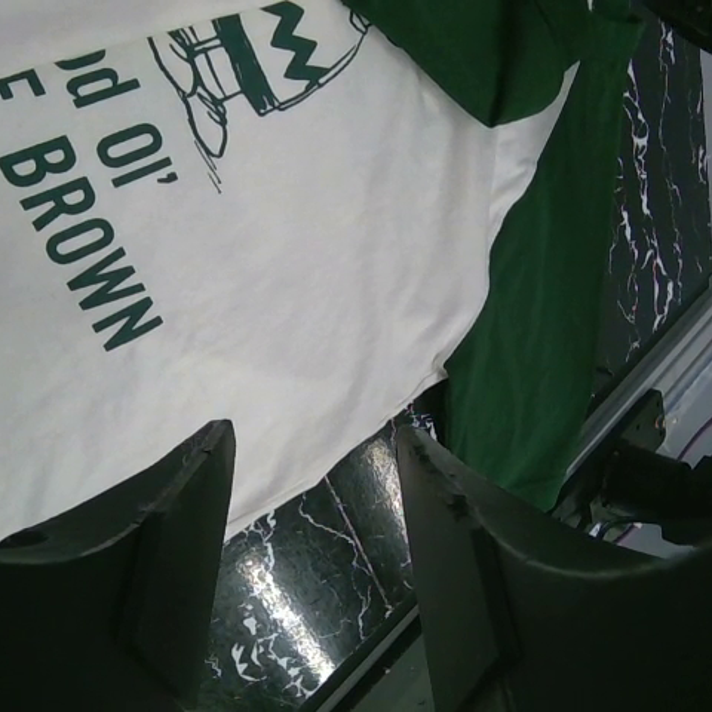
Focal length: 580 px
The straight-line distance between the gripper tips and the white cloth @ (306, 230) is 18.9 cm.
